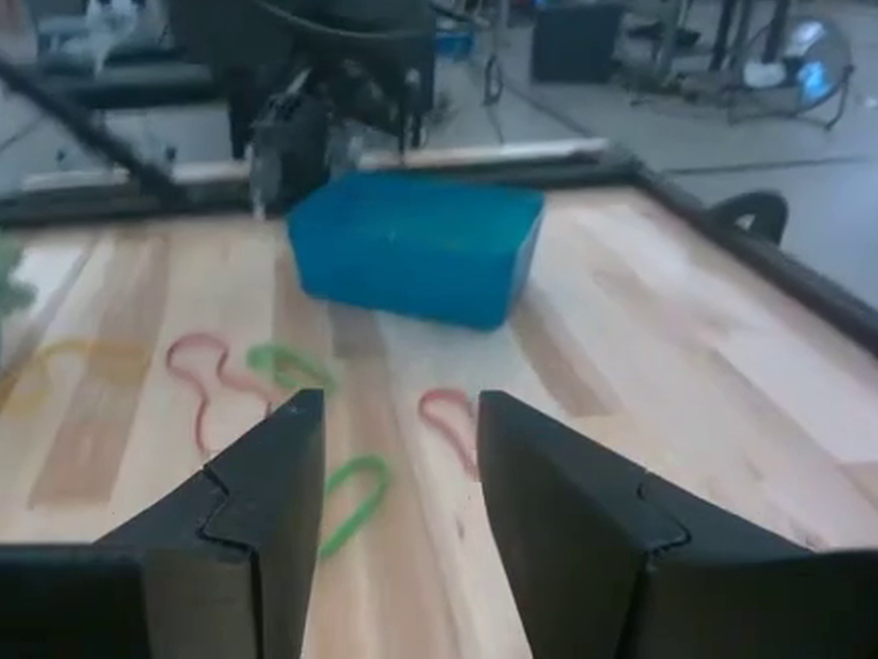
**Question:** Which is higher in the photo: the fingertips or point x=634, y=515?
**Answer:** the fingertips

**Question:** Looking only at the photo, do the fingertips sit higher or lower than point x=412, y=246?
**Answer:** lower

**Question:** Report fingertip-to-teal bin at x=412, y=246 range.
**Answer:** 14.2 inches

